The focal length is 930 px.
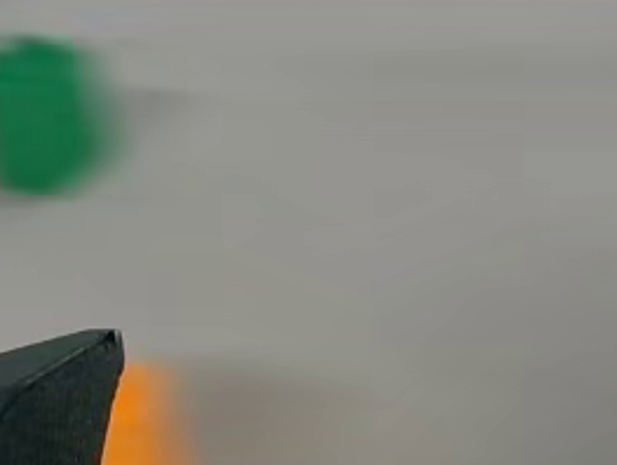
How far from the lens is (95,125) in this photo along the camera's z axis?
31.6 centimetres

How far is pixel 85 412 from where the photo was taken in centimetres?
9.2

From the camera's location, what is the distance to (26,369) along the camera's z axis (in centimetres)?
8.3

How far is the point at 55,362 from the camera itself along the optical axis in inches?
3.38
